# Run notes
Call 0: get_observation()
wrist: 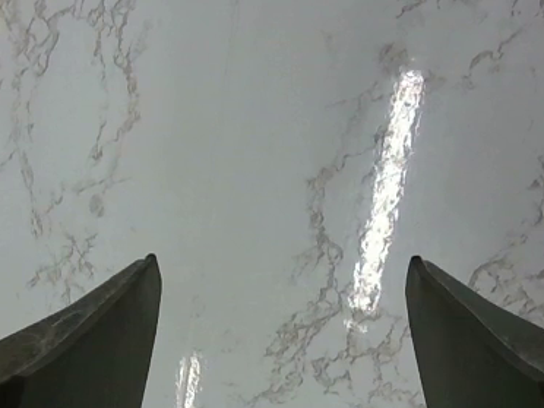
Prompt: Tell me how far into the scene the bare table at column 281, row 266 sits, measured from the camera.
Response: 26.9 cm

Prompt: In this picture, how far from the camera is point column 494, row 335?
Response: 9.3 cm

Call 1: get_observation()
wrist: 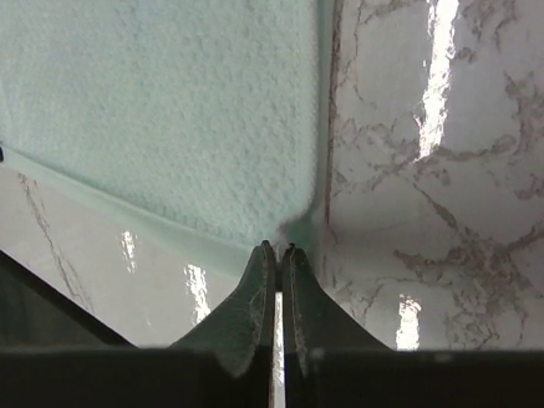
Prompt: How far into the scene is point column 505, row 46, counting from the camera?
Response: 9.6 cm

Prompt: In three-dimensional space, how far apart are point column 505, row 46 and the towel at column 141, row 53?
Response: 12.2 cm

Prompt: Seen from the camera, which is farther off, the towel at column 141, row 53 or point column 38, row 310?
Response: point column 38, row 310

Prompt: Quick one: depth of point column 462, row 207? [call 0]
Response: 21.8 cm

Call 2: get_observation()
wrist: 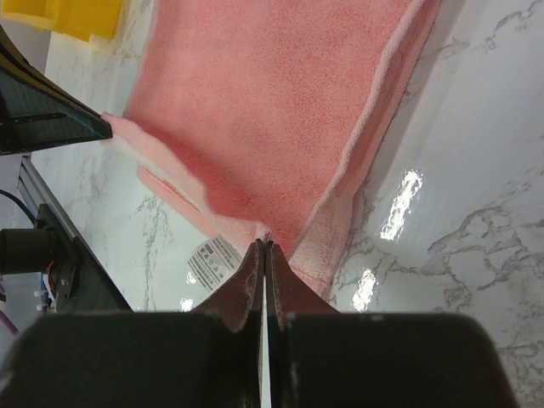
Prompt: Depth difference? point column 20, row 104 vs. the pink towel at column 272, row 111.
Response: 4.6 cm

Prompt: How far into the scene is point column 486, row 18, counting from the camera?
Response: 13.7 cm

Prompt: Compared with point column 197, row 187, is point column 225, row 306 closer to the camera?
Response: yes

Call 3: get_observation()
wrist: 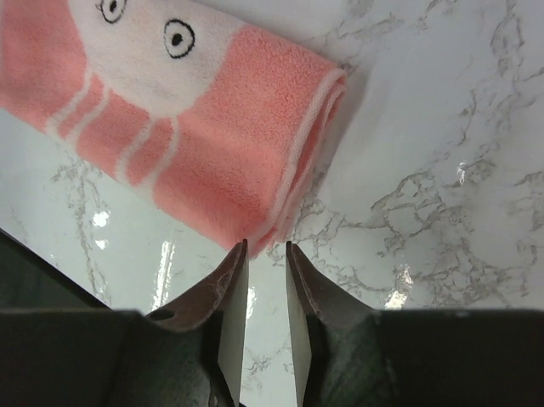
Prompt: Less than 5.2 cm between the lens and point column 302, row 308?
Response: no

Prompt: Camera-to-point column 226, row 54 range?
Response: 16.8 cm

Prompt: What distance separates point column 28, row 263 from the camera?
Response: 34.5 cm

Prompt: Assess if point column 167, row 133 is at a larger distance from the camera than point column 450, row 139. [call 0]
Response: yes

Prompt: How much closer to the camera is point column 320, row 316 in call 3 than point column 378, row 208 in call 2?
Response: 9.3 cm

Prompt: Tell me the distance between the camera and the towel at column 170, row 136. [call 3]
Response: 20.0 cm

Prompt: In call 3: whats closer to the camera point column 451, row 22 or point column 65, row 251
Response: point column 451, row 22

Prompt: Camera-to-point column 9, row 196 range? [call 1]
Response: 30.3 cm

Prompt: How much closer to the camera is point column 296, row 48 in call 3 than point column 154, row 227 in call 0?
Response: 15.5 cm

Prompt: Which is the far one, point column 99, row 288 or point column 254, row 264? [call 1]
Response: point column 99, row 288

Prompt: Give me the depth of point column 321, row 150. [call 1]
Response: 13.7 cm

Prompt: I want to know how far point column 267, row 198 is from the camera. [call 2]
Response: 20.0 cm

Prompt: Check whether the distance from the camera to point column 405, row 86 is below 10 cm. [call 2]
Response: no

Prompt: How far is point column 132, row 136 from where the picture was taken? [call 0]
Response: 31.0 cm

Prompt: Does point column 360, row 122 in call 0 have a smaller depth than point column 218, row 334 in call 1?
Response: no

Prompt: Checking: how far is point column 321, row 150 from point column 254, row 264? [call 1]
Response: 3.7 cm

